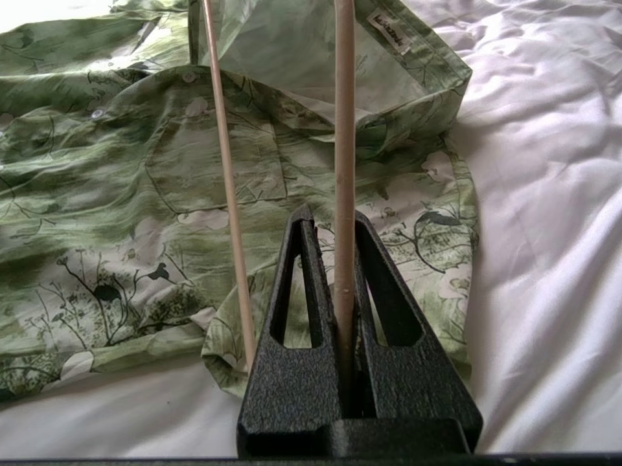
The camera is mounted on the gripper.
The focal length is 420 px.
Distance of the spot at pixel (573, 292) from camera < 40 cm?
Yes

In terms of depth, which comes first from the camera: the spot at pixel (230, 373) or the spot at pixel (466, 74)?
That would be the spot at pixel (230, 373).

Find the distance between the spot at pixel (107, 73) and the camera. [centimeters]
Somewhere near 44.9 cm.

